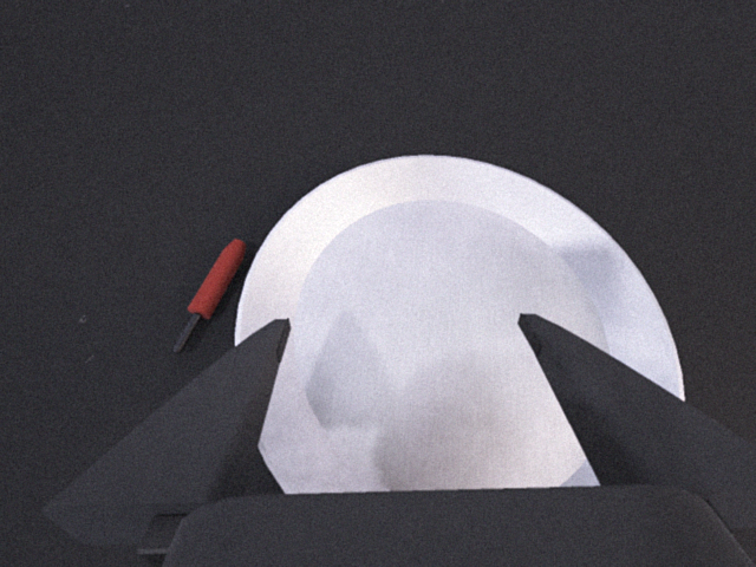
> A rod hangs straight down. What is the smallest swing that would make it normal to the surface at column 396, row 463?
Roughly 0 degrees.
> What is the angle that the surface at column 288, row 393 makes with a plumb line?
Roughly 57 degrees.
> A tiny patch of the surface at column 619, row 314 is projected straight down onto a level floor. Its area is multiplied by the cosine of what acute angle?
Roughly 33 degrees.
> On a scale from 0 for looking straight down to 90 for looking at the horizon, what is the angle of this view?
Roughly 28 degrees.
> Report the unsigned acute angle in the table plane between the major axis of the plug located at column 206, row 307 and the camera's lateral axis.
Roughly 74 degrees.
